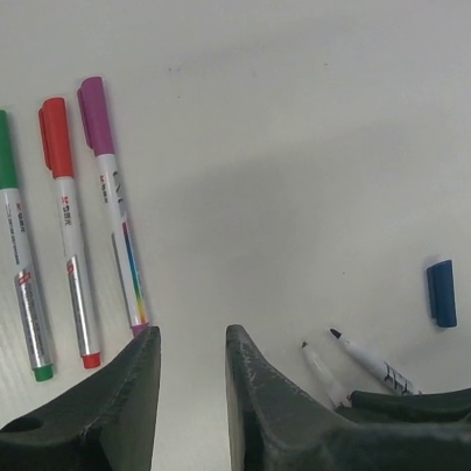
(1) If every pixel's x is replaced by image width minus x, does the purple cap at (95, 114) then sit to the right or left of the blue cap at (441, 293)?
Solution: right
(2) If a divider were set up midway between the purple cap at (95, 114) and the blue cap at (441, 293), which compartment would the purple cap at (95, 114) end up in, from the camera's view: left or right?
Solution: left
